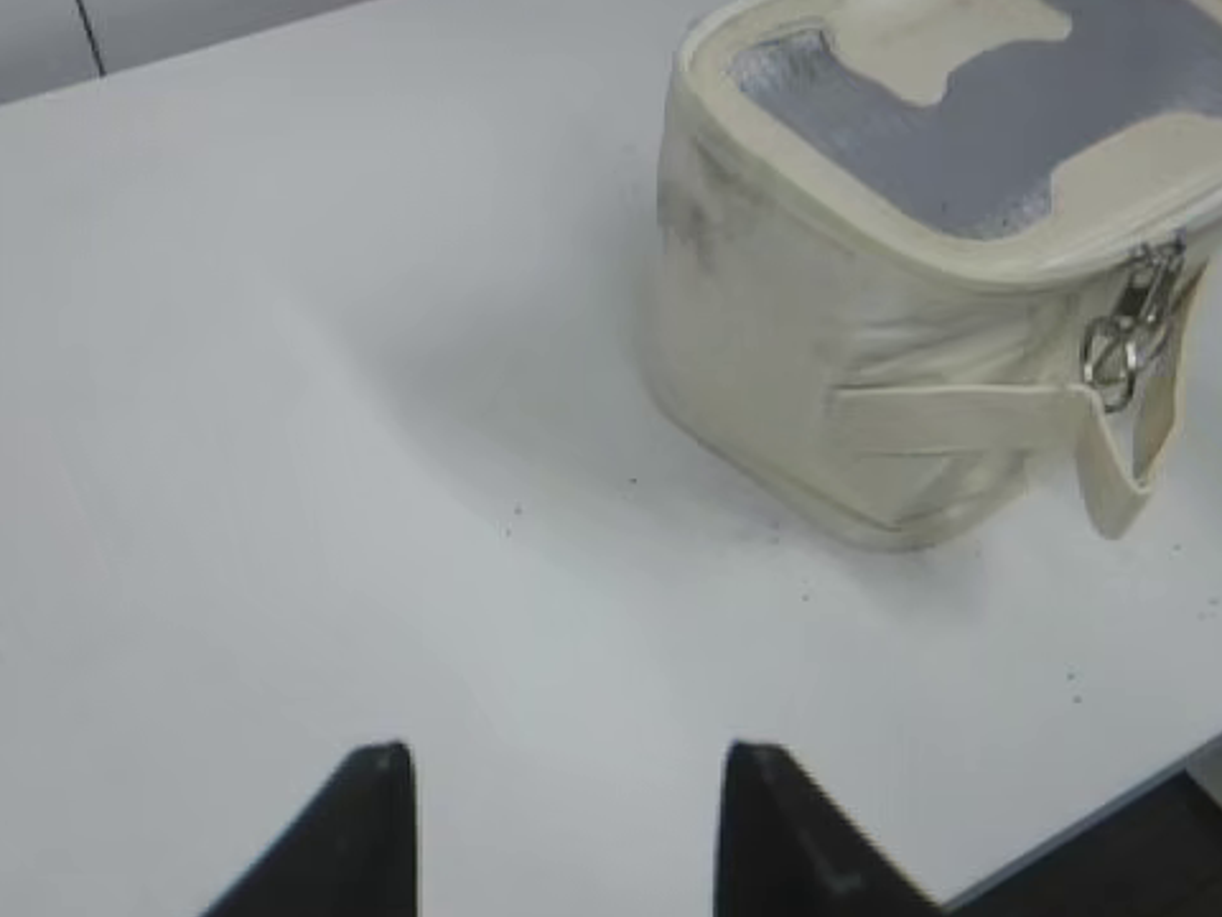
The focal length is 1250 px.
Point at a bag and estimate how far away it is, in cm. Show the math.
Location: (818, 362)
Opposite edges: (667, 93), (1188, 318)
Apparent span = √((1188 - 667)² + (318 - 93)²) = 568 px
True span ≈ 17.8 cm
Depth = focal length · true span / apparent span = 1250 · 17.8 / 568 = 39.2 cm
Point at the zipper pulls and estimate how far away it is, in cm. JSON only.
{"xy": [1123, 337], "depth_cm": 37.9}
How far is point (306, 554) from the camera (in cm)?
45.0
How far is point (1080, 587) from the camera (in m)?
0.432
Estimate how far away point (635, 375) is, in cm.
50.7
